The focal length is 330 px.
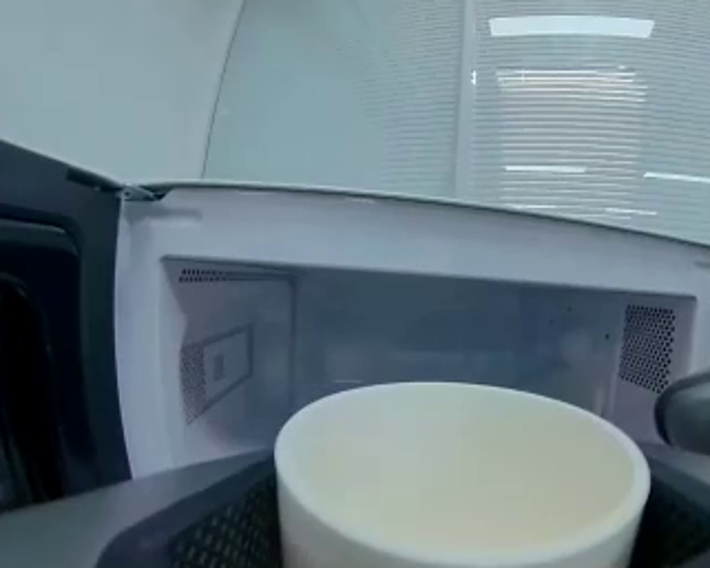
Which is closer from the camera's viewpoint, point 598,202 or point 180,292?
point 180,292

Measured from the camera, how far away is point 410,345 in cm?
41.8

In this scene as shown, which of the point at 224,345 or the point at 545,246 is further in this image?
the point at 224,345

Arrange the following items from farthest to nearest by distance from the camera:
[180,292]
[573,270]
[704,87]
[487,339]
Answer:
[704,87] → [487,339] → [180,292] → [573,270]

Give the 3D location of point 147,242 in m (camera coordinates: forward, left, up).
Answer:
(0.146, 0.093, 0.018)

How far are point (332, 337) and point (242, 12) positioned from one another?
1892 millimetres

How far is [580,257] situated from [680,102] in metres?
1.04

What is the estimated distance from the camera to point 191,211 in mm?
147

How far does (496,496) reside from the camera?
9.5 cm

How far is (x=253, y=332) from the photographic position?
0.37 meters

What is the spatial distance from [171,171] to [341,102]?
0.87m

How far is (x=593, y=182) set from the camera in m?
0.72

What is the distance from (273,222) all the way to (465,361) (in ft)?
1.12

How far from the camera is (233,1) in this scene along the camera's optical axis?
1.48m

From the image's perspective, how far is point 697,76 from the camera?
541mm

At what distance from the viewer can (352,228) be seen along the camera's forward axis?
0.14 meters

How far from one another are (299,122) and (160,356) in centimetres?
125.6

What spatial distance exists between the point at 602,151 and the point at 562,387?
79.2cm

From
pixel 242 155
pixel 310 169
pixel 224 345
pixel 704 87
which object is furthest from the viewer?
pixel 242 155

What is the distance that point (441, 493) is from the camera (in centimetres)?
10.2

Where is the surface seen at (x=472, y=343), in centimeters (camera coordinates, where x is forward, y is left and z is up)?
(40.3, -14.6, -7.8)

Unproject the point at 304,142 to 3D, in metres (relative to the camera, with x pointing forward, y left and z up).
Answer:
(1.215, 0.203, 0.518)

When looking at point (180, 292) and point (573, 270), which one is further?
point (180, 292)
